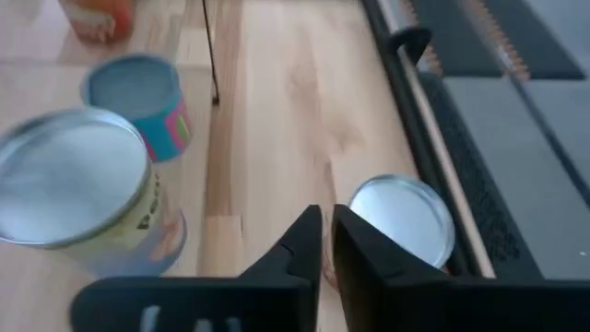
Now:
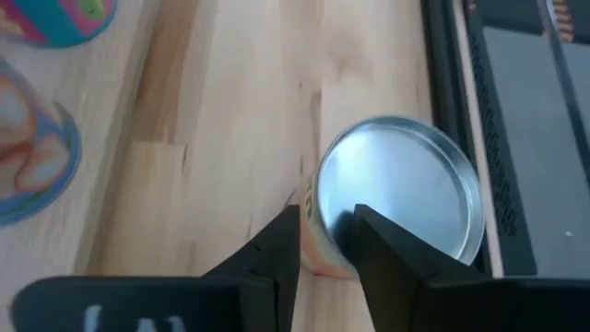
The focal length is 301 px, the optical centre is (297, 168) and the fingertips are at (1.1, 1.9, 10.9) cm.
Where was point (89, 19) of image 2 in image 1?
[181, 139]
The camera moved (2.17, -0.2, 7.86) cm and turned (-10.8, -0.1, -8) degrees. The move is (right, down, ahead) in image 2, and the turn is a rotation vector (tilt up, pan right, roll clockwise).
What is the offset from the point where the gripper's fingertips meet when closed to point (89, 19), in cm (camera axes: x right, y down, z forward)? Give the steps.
Match in image 1: (181, 139)
Lens distortion: small
Corrected for the turn = (181, 139) rotated by (10.8, 0.1, 8) degrees = (186, 63)
Shift in x = 186 - 89 = 97 px
Pixels from centre = 186 - 297 = -111 px
Depth = (focal length · move right - pixels from centre · move ahead) / shift = (301 · 2.17 - (-111) · 7.86) / 97 = (653.17 - (-872.46)) / 97 = 1525.63 / 97 = 15.7 cm
Right of the camera ≈ -11.0 cm
Down from the camera ≈ -7.8 cm
Offset = (right, down, depth) - fingertips = (-11.0, -7.8, 15.7) - (1.1, 1.9, 10.9) = (-12.1, -9.7, 4.8) cm
Between the fingers? no
